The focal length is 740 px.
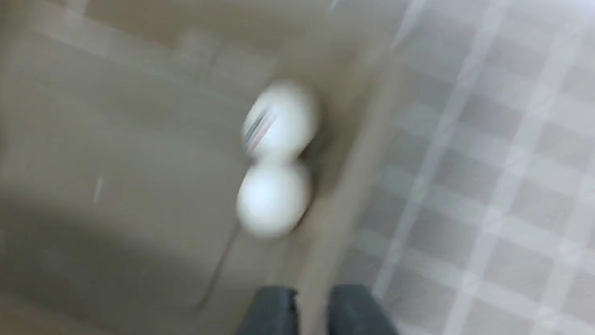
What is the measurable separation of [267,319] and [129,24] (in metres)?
0.431

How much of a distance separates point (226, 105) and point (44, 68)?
13.4 cm

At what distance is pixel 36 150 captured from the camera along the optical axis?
505mm

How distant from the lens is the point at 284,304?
0.106 metres

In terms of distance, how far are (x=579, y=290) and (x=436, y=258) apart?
93 mm

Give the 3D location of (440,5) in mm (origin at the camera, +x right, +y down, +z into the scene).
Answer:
(104, -118, 536)

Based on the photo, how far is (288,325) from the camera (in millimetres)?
100

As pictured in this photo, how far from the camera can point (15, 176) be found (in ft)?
1.642

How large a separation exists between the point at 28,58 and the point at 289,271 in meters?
0.247

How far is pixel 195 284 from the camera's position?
18.77 inches

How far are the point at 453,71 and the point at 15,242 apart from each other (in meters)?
0.322

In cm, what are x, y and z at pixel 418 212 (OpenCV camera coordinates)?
(8.1, 3.0, 49.5)

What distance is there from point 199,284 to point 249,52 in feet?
0.500

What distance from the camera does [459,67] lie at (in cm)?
52.3

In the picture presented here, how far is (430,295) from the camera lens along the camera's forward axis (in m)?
0.480

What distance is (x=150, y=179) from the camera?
1.629 ft

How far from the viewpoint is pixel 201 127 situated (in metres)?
0.503

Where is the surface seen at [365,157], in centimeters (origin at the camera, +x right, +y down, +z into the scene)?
(3.7, -0.6, 40.4)
